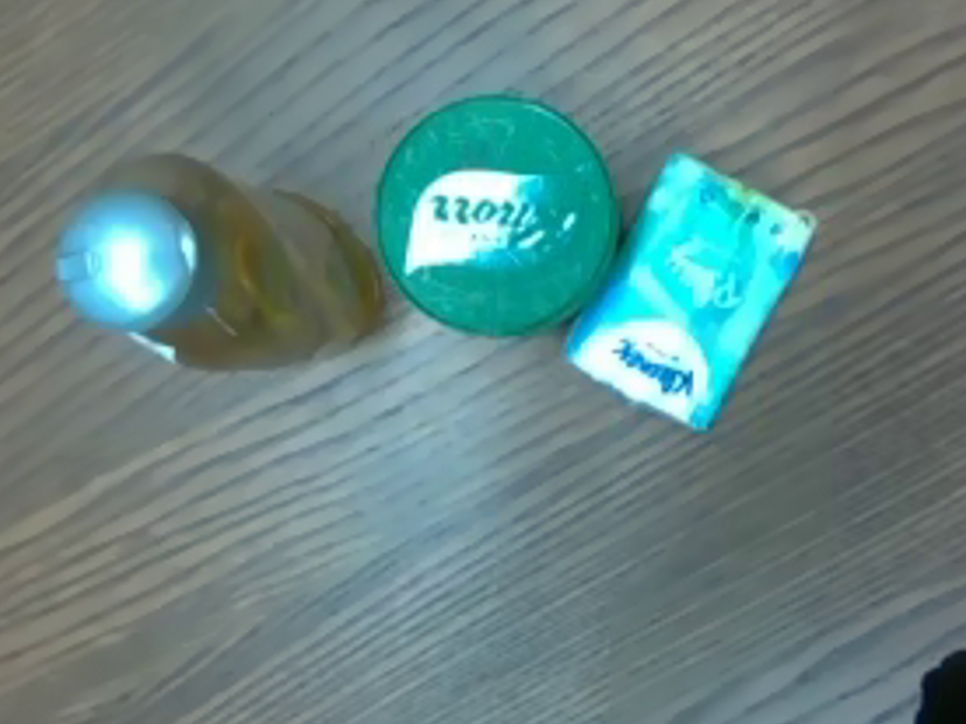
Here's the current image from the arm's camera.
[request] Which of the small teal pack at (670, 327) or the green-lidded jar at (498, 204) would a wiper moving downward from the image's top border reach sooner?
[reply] The green-lidded jar.
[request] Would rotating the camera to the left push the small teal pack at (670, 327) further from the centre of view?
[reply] Yes.
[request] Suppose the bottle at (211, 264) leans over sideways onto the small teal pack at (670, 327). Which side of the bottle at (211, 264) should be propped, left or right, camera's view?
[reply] Right.
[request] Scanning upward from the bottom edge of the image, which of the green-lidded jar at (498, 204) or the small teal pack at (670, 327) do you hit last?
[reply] The green-lidded jar.
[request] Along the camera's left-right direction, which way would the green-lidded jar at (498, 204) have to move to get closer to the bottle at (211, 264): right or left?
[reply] Left.
